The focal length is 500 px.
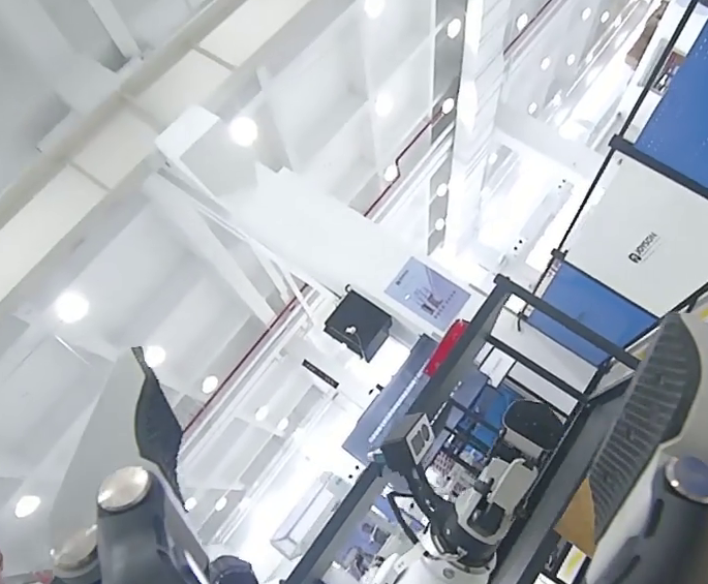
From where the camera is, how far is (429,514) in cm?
47.1

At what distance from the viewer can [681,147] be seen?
2282 millimetres

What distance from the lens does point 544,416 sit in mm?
469

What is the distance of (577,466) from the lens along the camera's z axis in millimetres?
991

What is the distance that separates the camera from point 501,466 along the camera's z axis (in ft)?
1.501

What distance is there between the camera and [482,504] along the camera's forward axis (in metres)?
0.436

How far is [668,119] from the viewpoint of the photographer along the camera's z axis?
7.329 ft

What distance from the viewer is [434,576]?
17.78 inches
